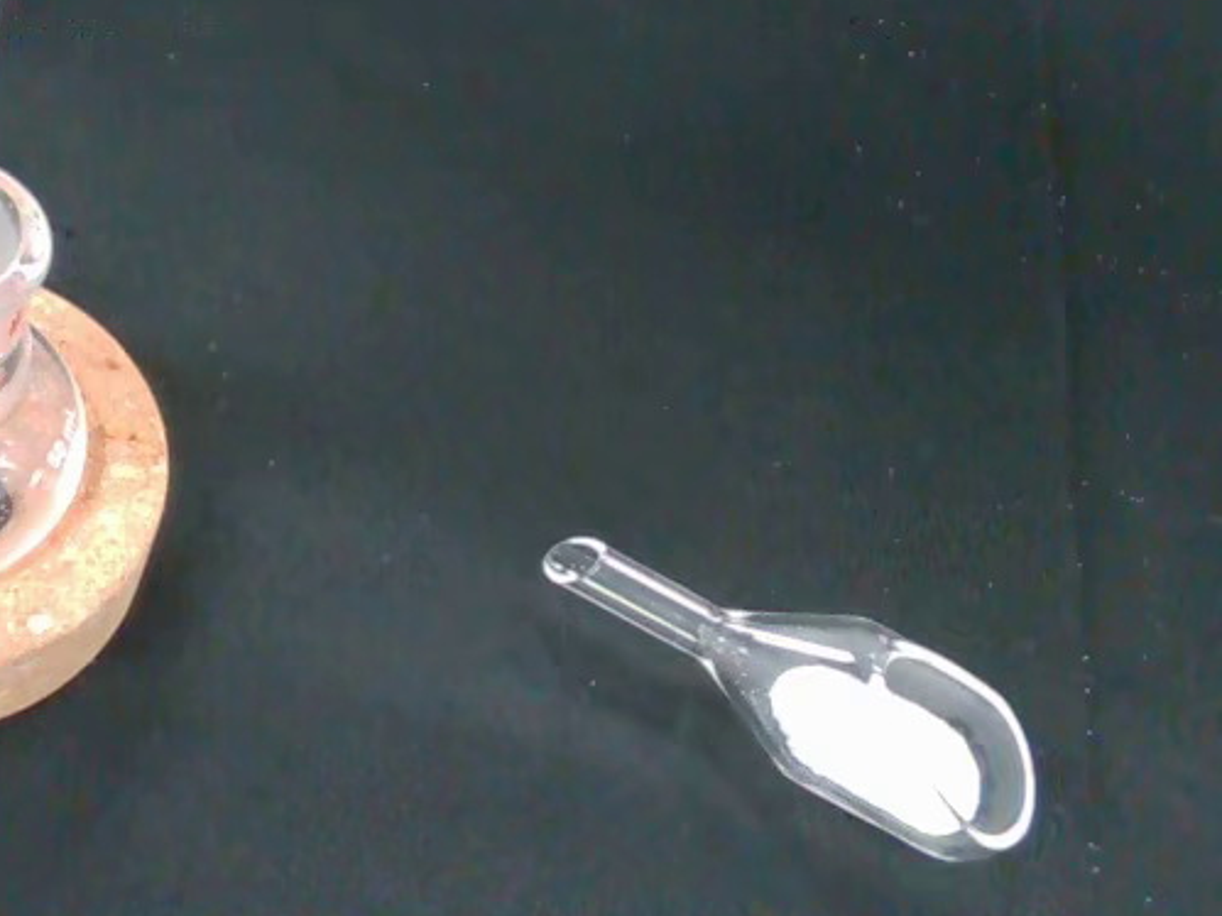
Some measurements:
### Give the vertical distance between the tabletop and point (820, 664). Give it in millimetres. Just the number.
17

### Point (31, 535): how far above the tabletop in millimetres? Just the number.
31

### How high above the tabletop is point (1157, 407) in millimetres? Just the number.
0

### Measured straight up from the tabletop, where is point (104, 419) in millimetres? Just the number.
31

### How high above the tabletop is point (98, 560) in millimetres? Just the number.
30

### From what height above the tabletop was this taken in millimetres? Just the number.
256

